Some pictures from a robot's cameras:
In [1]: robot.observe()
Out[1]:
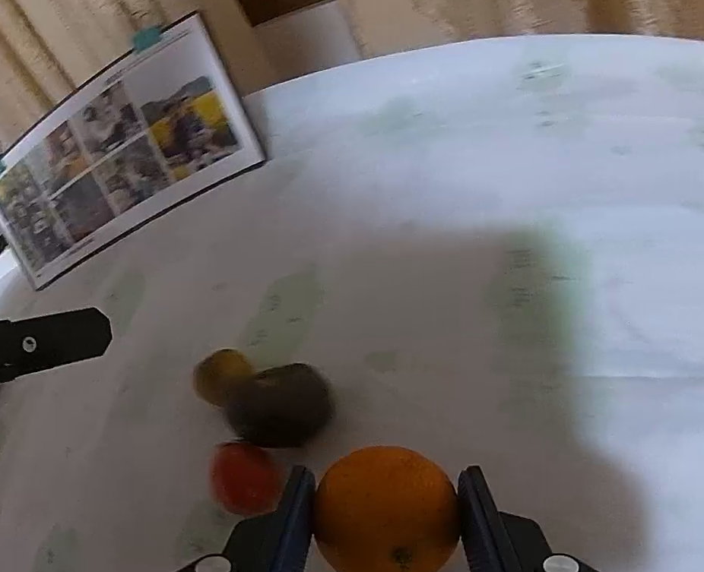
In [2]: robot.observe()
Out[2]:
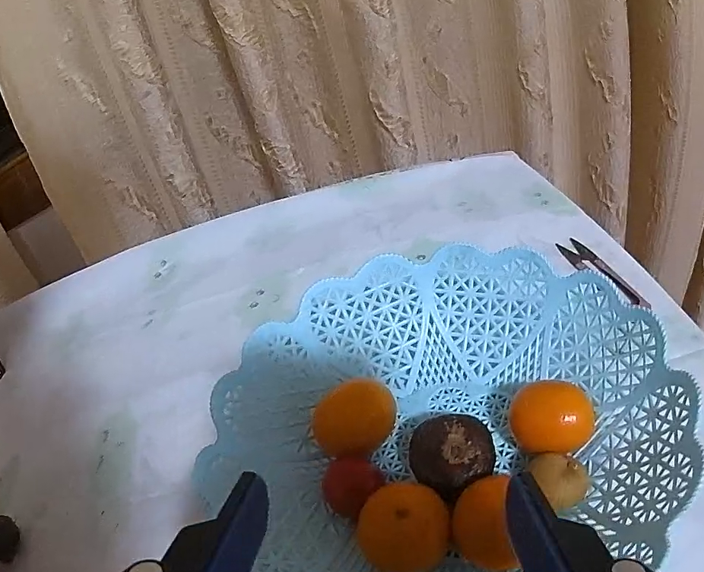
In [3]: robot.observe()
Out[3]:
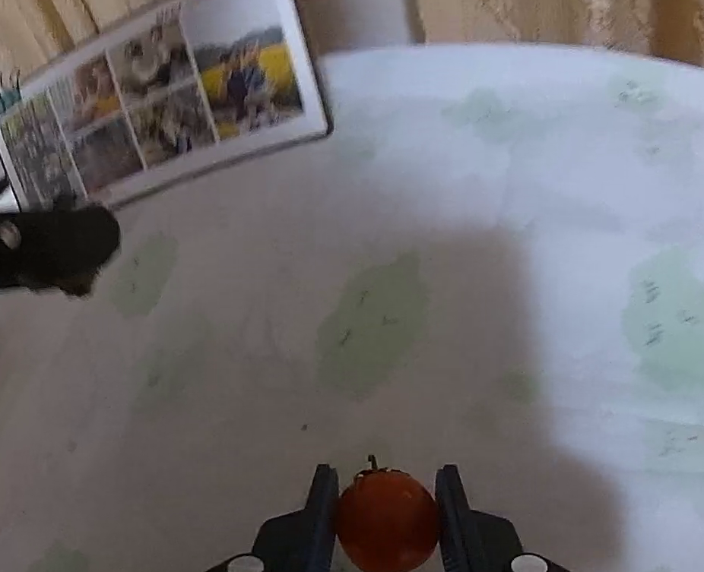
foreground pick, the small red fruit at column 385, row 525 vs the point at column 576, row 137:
The small red fruit at column 385, row 525
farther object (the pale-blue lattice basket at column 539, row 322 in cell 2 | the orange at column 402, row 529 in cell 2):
The pale-blue lattice basket
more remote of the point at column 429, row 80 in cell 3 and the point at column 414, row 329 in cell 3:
The point at column 429, row 80 in cell 3
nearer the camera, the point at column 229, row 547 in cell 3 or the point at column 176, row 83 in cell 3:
The point at column 229, row 547 in cell 3
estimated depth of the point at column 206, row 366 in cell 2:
31.9 centimeters
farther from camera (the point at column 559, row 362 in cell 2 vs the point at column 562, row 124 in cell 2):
The point at column 562, row 124 in cell 2
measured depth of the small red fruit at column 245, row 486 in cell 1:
15.3 centimeters
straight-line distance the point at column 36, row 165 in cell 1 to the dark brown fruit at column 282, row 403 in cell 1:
37.8 centimeters
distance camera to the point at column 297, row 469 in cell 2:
21.1 centimeters
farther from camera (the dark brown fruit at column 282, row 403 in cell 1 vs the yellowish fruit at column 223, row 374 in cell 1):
The yellowish fruit
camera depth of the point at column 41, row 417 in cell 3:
20.9 centimeters
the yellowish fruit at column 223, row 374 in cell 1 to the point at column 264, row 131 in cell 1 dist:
27.8 centimeters
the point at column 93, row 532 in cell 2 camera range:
22.4 centimeters
